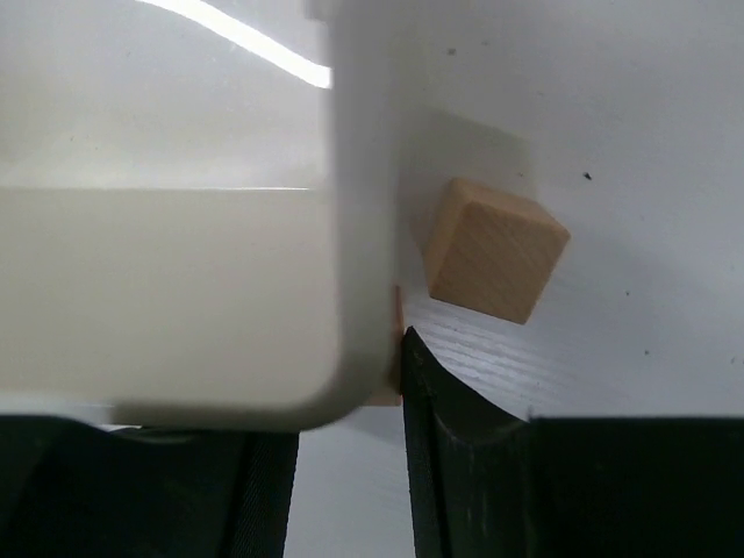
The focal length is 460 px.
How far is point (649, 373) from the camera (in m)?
0.171
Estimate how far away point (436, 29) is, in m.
0.128
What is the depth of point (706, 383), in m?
0.172
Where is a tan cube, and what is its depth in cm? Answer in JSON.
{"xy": [494, 250], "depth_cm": 12.4}
